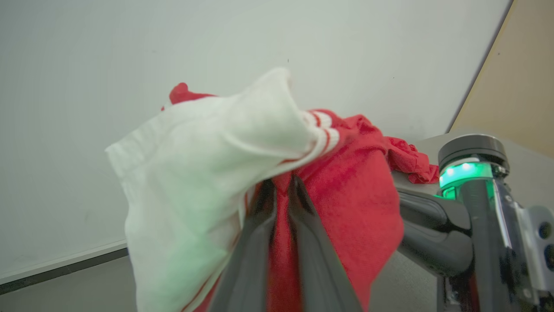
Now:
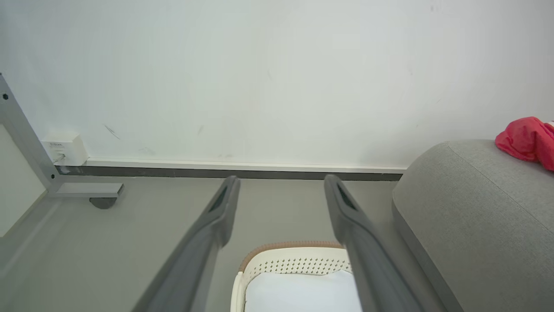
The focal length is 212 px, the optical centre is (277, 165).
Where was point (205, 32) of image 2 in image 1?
[66, 129]
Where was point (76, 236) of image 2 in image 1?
out of view
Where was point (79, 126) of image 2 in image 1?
out of view
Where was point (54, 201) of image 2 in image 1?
out of view
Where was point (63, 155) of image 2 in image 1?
out of view
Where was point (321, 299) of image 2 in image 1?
out of view
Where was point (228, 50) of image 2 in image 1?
[101, 141]
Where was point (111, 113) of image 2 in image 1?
out of view
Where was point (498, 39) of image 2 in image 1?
[348, 80]
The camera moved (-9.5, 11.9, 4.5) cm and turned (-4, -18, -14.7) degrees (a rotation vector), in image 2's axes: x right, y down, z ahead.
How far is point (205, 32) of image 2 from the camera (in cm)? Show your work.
Same point in image 1: (66, 129)
Lens distortion: too large to triangulate
Depth ~ 51.9 cm
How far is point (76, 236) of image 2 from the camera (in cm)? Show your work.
Same point in image 1: out of view, so can't triangulate
Depth ~ 55.0 cm
